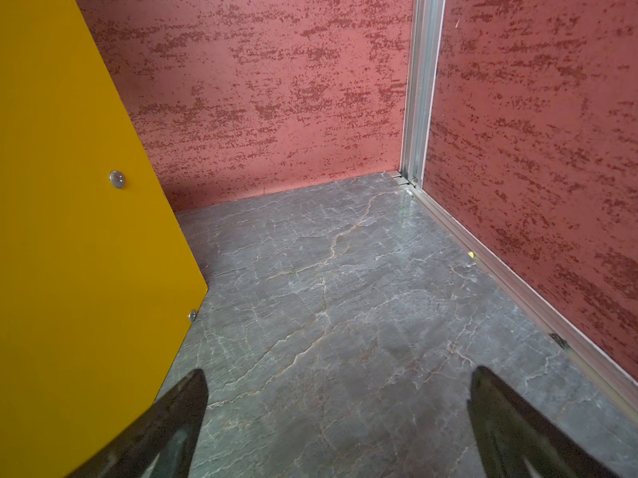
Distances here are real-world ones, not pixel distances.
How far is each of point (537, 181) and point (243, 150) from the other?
15.62 inches

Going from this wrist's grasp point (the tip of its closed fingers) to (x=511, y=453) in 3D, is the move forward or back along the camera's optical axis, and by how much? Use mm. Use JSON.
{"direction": "back", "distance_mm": 19}

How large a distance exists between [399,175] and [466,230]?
0.159 metres

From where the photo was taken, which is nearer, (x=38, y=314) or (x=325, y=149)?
(x=38, y=314)

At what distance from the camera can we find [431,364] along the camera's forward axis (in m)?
0.210

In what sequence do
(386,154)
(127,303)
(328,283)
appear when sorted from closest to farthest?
(127,303) → (328,283) → (386,154)

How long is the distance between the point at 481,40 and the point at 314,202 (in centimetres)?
28.6

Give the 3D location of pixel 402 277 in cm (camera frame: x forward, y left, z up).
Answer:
(28.1, -8.9, -3.8)

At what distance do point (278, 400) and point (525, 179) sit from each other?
0.328 meters

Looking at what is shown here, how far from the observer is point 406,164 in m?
0.496

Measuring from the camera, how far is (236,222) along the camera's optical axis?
391mm

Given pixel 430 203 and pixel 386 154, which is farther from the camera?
pixel 386 154

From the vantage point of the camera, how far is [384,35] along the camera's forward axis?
0.389 metres

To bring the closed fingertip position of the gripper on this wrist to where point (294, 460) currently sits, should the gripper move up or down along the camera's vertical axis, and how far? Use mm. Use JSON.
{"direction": "down", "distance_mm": 83}

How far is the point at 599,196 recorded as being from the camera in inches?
8.76

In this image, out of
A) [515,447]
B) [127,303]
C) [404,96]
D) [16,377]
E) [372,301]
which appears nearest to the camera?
[515,447]

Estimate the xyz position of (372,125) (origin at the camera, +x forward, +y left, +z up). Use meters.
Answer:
(0.459, -0.093, 0.186)

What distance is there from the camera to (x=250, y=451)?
7.19 inches

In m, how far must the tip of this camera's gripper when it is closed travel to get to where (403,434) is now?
0.121

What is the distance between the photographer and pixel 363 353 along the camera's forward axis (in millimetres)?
224

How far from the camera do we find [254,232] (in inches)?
14.53

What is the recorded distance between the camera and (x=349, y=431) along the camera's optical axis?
0.601ft

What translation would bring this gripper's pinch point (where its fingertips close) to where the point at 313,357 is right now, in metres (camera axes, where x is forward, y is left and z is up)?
(0.131, 0.008, -0.043)

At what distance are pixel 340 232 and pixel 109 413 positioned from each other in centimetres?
25.8

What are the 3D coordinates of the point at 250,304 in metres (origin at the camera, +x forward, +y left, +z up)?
(0.277, 0.068, -0.061)
